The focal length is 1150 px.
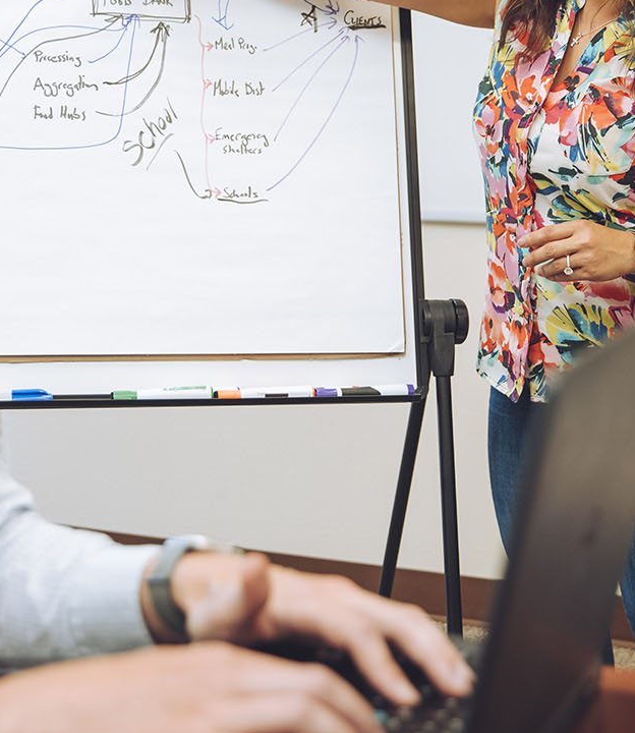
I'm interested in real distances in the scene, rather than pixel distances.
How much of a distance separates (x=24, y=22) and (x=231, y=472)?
145cm

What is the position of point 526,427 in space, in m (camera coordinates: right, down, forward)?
(0.29, 0.08, 1.63)

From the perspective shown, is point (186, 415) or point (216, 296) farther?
point (186, 415)

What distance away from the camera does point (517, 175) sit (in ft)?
5.17

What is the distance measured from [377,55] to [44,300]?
0.58 meters

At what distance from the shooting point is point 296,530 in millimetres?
2763

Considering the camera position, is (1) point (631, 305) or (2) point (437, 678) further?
(1) point (631, 305)

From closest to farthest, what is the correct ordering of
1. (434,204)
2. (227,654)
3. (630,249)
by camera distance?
(227,654)
(630,249)
(434,204)

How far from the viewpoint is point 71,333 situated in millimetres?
1541

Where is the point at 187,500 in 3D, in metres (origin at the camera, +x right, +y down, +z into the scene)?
(-0.32, 0.33, 2.82)

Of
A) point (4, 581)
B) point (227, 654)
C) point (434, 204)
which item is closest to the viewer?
point (227, 654)

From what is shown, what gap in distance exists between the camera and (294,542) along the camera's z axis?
2.77m

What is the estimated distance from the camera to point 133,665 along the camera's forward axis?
56 cm

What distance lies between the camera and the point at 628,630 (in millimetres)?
2588

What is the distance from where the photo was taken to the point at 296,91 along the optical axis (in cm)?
160

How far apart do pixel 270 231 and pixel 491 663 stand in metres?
1.22

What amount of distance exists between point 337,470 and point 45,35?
4.65ft

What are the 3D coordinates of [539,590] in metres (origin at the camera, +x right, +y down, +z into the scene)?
(0.09, 0.09, 0.46)

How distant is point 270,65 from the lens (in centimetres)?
159

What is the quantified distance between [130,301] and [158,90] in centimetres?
29

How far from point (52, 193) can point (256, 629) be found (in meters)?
1.00

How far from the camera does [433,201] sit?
2492 mm
